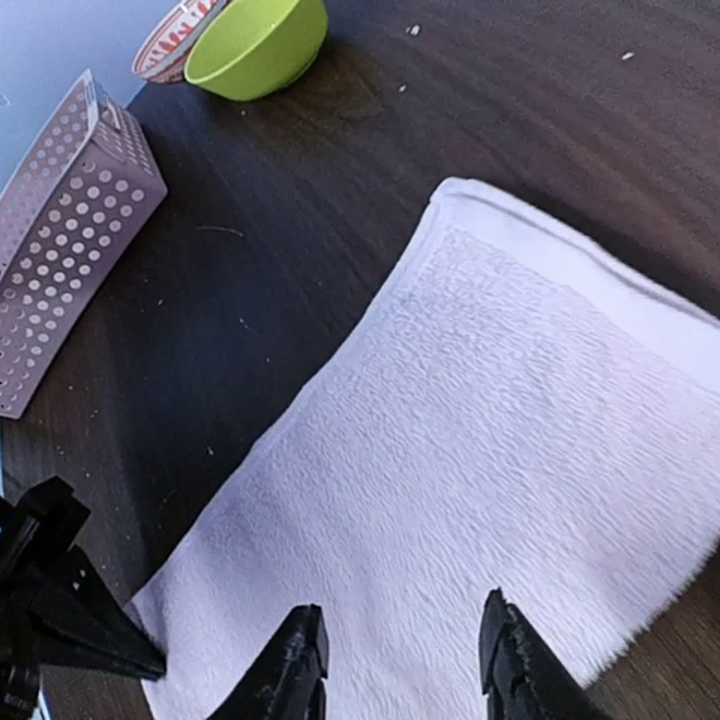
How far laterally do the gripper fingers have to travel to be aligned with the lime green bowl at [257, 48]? left by 8.6 centimetres
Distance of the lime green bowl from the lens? 26.1 centimetres
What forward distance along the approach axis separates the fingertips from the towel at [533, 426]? 8.1 centimetres
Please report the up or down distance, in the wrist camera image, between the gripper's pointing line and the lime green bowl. up by 15.3 centimetres
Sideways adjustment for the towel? right by 4.4 centimetres
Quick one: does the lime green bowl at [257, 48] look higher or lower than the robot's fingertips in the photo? higher
